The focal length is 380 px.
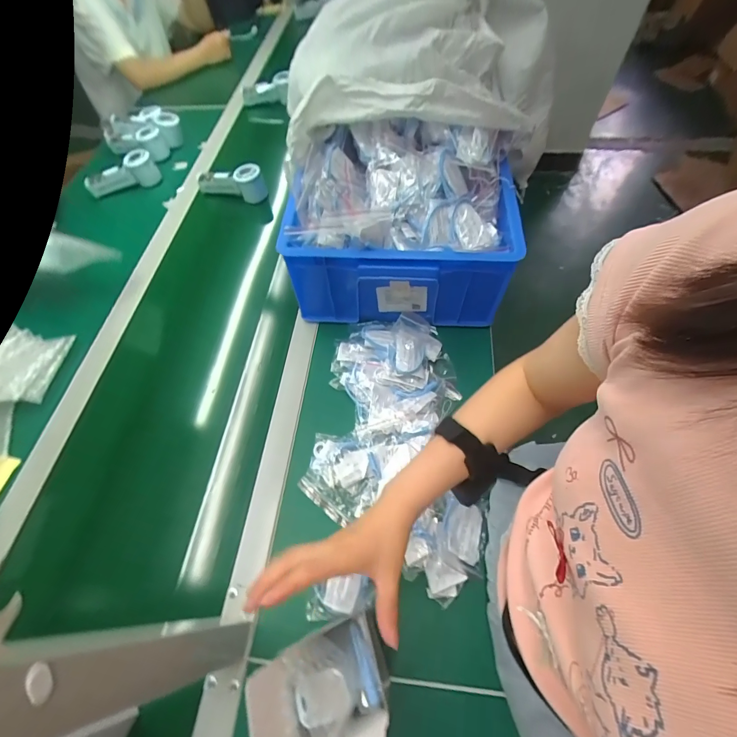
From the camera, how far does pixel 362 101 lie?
531 mm

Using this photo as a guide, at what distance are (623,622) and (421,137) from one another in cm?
62.1

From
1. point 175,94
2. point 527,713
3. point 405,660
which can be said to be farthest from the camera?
point 175,94

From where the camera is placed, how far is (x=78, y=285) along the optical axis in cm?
78.2

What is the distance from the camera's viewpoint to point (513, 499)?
43.2 centimetres

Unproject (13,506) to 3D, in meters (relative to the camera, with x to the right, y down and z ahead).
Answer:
(-0.504, 0.197, 0.542)

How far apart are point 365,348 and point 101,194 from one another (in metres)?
0.737

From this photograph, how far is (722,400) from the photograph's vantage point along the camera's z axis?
0.486 feet

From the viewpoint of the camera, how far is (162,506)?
2.962ft

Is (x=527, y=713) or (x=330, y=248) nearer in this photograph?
(x=527, y=713)

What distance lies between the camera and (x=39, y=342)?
0.618 m

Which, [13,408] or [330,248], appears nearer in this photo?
[330,248]

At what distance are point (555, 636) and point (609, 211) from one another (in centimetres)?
257.5

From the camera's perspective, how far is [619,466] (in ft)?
0.655

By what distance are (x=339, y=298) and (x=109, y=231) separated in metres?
0.669

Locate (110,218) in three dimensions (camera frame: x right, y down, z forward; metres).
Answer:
(-0.602, -0.348, 0.887)

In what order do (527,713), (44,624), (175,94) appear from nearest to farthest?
(527,713) < (44,624) < (175,94)

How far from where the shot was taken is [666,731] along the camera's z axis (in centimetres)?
15.7

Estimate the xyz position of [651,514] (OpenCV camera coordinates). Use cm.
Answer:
(13.4, 6.9, 18.0)

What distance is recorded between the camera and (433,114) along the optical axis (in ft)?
1.734

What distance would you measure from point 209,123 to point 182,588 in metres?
1.199

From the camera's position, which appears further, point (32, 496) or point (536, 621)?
point (32, 496)

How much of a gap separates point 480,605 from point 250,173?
0.864m
